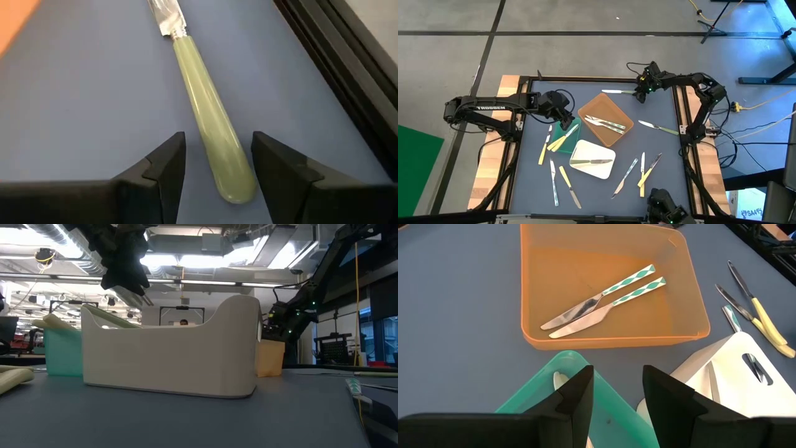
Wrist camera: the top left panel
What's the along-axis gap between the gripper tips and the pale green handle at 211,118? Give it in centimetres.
0.6 cm
